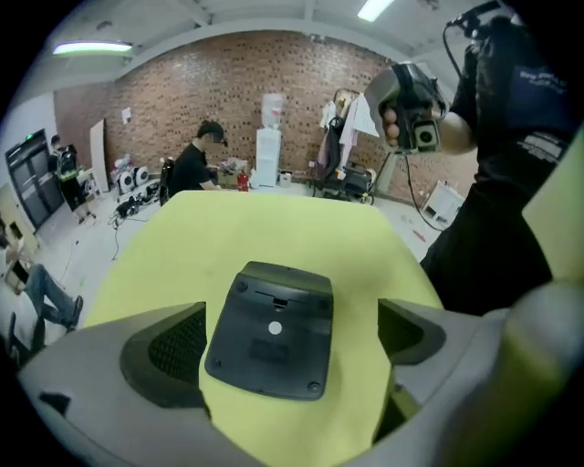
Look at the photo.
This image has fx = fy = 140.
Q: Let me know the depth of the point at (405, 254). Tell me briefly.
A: From the lens, the point at (405, 254) is about 29 centimeters away.
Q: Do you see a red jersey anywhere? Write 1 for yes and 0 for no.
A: 0
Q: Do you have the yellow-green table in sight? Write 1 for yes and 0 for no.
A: 1
